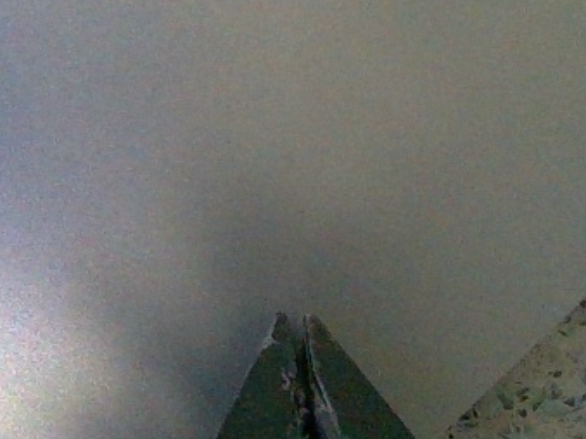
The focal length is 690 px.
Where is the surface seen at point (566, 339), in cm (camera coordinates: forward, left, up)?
(13.3, -5.0, -2.2)

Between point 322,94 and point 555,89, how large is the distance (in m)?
0.042

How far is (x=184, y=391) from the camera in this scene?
0.107m

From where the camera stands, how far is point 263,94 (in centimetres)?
11.3

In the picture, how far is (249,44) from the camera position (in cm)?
11.4

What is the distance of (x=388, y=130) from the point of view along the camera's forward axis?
0.117 m

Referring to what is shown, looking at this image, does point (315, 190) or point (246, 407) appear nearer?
point (246, 407)

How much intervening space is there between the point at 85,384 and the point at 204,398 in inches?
0.73

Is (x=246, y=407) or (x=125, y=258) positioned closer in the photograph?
(x=246, y=407)

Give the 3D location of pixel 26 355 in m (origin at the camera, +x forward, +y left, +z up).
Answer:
(0.105, 0.041, -0.021)

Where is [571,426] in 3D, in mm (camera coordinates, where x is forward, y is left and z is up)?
(132, -50, -37)

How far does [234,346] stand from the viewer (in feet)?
0.357

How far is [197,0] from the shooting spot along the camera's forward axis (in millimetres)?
113

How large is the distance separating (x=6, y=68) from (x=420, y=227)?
7.3 cm

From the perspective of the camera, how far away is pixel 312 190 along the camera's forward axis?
114 millimetres

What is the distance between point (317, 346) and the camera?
9.2cm

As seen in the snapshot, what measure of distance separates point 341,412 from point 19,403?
5.4cm

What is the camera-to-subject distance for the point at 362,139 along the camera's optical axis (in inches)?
4.57

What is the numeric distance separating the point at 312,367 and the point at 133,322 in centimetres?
3.3

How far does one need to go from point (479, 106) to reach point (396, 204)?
23 mm
